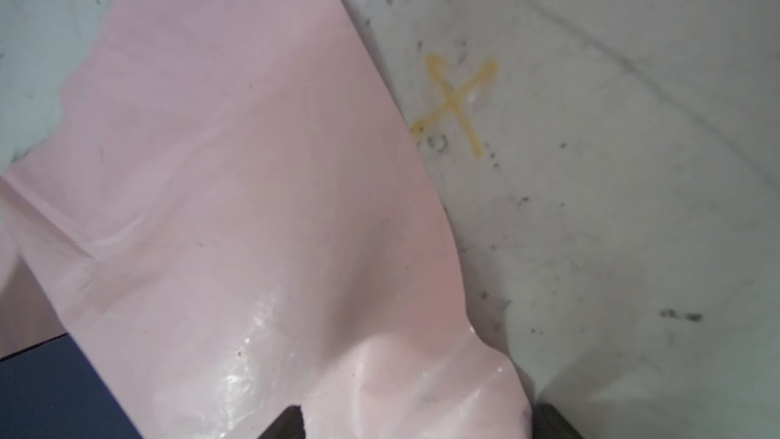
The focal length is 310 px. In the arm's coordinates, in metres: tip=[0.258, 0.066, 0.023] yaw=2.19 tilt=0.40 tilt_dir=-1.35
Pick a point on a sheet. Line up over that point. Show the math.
Sheet: pixel (289, 199)
Where the gripper would land: (425, 399)
Offset right in the picture ≈ -0.047 m
Offset up in the picture ≈ 0.059 m
Picture right, in the arm's axes = (cos(yaw), sin(yaw)) = (cos(2.19), sin(2.19)) = (-0.580, 0.814)
Picture up, in the arm's axes = (-sin(yaw), cos(yaw)) = (-0.814, -0.580)
Move = offset right × picture right + offset up × picture up = -0.047 × (-0.580, 0.814) + 0.059 × (-0.814, -0.580) = (-0.021, -0.072) m
Goal = tip + move = (0.258, 0.066) + (-0.021, -0.072) = (0.237, -0.006) m
Distance to move = √((-0.021)² + (-0.072)²) = 0.075 m
Lined up before moving (within 0.02 m)? 0.075 ≥ 0.02, so no
